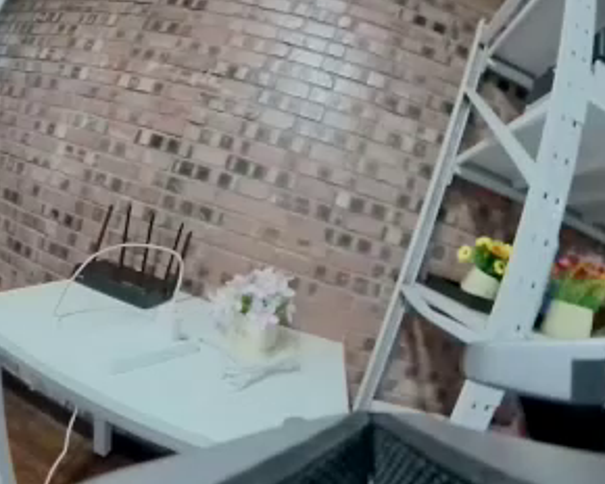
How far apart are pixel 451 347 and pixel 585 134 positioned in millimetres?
760

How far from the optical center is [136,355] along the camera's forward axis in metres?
0.529

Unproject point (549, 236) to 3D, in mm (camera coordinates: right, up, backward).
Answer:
(326, 11, -341)

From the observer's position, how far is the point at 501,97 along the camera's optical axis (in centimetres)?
88.9

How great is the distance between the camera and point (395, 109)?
0.944m

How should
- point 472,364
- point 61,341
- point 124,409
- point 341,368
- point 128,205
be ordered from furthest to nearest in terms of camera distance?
1. point 128,205
2. point 341,368
3. point 61,341
4. point 124,409
5. point 472,364

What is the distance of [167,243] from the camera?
102.4 centimetres

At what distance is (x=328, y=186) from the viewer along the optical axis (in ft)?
3.182

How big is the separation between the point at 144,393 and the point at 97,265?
0.535 meters

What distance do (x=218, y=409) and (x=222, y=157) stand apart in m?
0.767

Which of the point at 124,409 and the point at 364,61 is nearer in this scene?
the point at 124,409

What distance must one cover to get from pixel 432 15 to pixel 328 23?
1.221 feet

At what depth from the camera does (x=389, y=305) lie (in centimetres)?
91.7

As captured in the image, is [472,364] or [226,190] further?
[226,190]

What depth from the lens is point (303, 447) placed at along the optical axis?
0.259ft

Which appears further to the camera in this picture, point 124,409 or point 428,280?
point 428,280

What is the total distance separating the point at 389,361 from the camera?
948 millimetres

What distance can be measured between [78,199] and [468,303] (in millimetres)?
1300

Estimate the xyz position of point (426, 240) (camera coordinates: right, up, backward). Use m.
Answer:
(0.366, 0.005, -0.880)

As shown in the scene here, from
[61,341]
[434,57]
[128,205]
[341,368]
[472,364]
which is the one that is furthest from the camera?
[128,205]

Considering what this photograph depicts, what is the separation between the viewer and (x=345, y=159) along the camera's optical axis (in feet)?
3.161

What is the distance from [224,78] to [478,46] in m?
0.852

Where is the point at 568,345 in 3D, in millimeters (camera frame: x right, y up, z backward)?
(118, -46, -106)
